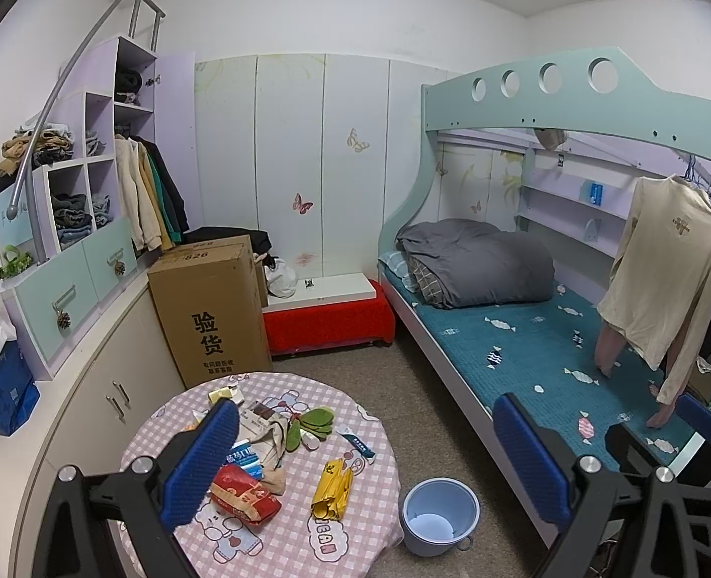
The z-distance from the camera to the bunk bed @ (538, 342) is 124.9 cm.
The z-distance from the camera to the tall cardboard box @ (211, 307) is 121.4 cm.
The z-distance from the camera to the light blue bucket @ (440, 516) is 88.7 cm.
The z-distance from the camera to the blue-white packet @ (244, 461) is 44.9 cm.
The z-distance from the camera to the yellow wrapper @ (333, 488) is 38.8 cm.
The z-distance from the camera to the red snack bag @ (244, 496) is 36.6 cm.
